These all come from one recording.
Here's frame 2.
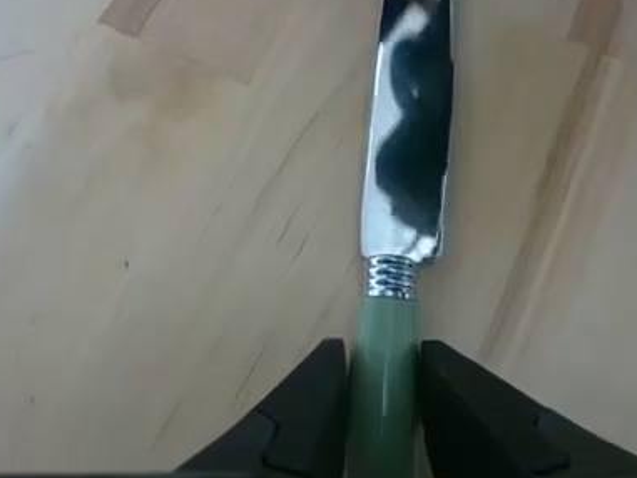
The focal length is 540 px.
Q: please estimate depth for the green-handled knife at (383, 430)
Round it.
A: around 4 inches
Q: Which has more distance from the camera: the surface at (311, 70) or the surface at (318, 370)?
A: the surface at (311, 70)
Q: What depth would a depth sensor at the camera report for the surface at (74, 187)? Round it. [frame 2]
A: around 5 inches
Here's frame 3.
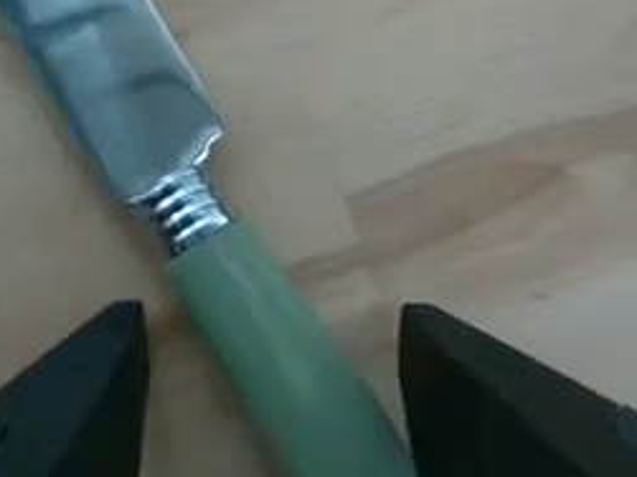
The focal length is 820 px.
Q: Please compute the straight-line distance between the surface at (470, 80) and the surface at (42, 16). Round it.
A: around 2 inches
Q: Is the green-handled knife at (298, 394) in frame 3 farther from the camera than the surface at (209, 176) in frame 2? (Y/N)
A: N
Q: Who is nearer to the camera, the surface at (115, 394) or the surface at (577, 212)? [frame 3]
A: the surface at (115, 394)
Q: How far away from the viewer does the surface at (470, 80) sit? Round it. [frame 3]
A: around 5 inches
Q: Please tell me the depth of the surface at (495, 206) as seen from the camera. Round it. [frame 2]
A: around 5 inches
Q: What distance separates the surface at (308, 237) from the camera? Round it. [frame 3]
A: around 4 inches
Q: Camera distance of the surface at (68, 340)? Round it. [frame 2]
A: around 5 inches
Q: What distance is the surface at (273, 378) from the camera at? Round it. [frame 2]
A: around 4 inches
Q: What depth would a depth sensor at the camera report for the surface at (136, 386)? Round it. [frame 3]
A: around 4 inches
